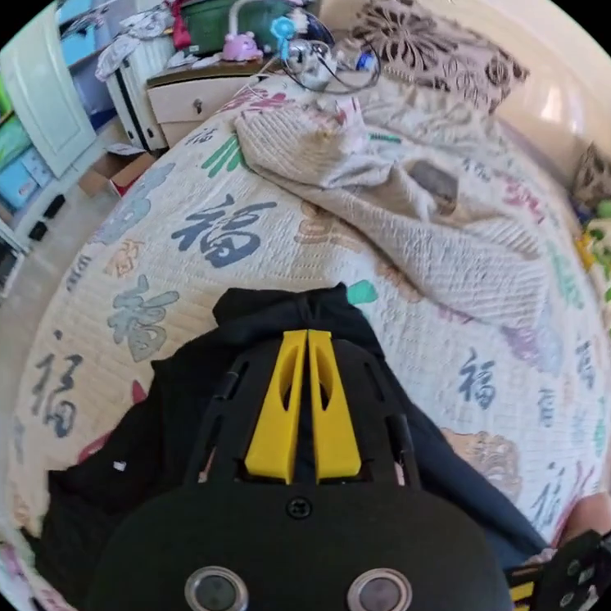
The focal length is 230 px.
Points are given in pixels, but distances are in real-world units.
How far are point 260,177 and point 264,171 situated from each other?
0.035ft

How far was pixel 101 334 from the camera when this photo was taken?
0.188m

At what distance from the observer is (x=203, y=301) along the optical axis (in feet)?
0.693

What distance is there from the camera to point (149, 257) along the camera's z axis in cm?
22.9

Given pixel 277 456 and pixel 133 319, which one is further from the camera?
pixel 133 319

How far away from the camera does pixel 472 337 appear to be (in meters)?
0.222

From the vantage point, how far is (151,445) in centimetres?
14.9

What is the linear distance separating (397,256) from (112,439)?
1.115 ft

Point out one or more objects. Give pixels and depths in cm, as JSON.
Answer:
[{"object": "beige blanket", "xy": [400, 196], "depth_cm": 23.0}, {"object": "bed", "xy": [236, 196], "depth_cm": 27.4}]

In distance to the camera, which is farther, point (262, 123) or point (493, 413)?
point (262, 123)

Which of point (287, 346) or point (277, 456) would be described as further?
point (287, 346)

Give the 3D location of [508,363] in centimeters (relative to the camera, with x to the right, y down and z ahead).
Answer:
(25.5, 6.5, 21.3)

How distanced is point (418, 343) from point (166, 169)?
0.438 m

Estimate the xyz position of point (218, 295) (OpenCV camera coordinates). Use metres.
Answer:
(-0.085, -0.011, 0.215)

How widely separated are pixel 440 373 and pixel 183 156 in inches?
18.96

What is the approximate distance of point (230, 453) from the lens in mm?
59

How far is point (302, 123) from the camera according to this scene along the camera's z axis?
307mm

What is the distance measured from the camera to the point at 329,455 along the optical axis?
0.059 m
